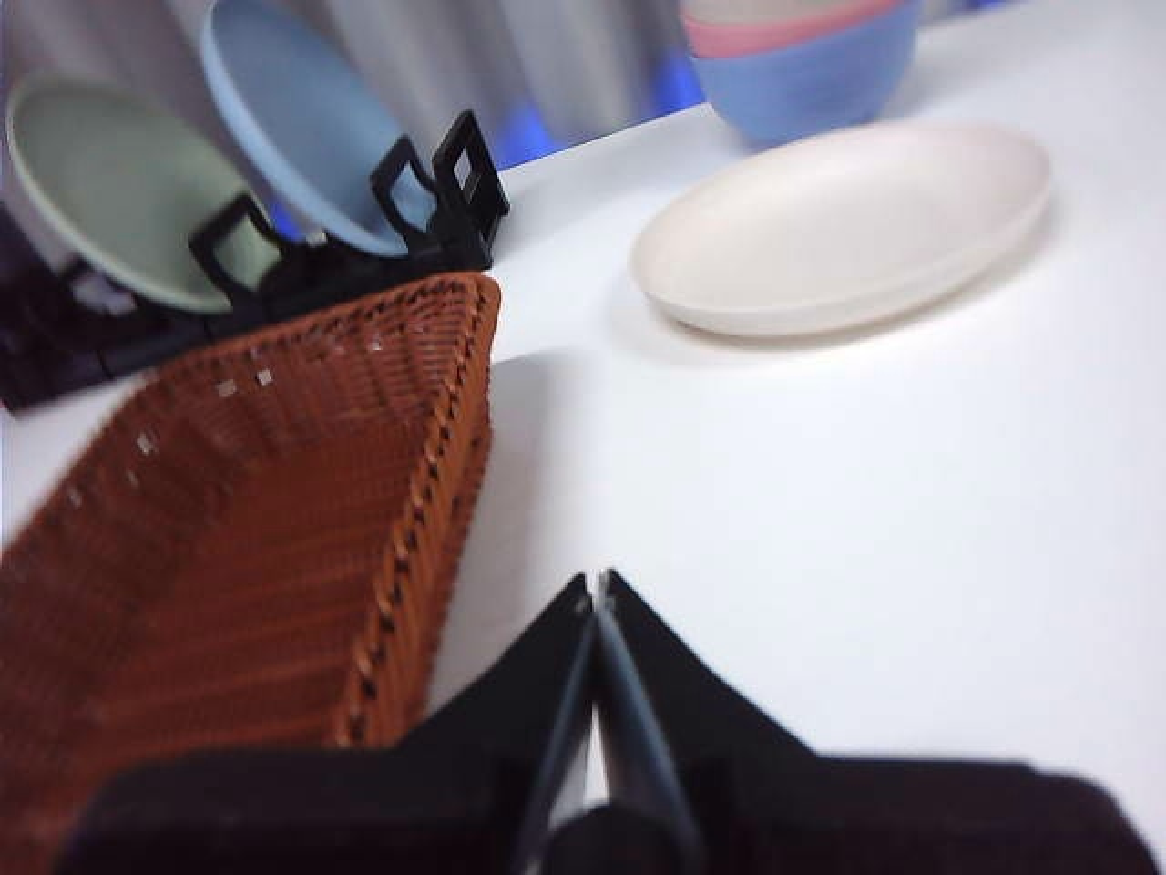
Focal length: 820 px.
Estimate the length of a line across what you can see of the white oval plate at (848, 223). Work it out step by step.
Actual span ≈ 19.3 cm
Opposite edges: (634, 278), (1050, 185)
Apparent span = √((1050 − 634)² + (278 − 185)²) = 426 px
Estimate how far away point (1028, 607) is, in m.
0.23
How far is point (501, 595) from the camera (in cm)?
30.3
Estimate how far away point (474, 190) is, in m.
0.61
